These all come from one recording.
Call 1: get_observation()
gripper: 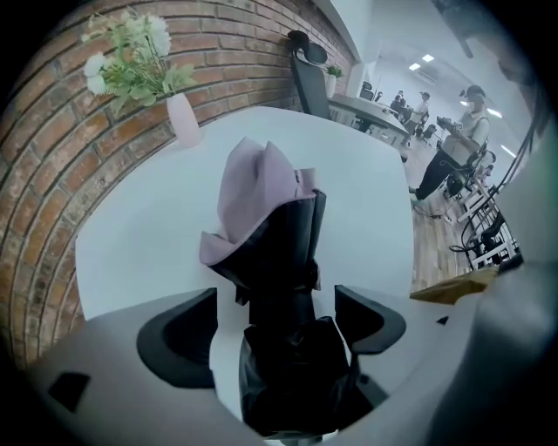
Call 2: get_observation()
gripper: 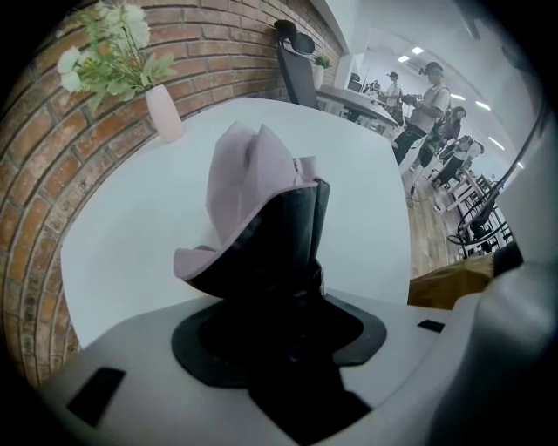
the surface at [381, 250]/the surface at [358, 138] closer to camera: surface at [381, 250]
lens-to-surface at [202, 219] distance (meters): 0.140
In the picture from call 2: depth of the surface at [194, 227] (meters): 0.135
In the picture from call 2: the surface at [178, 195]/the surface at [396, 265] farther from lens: surface at [178, 195]
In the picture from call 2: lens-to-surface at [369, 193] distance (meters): 0.172
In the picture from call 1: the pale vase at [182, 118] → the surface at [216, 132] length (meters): 0.121
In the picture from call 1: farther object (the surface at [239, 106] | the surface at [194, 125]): surface at [239, 106]
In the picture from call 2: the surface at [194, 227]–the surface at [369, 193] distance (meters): 0.243
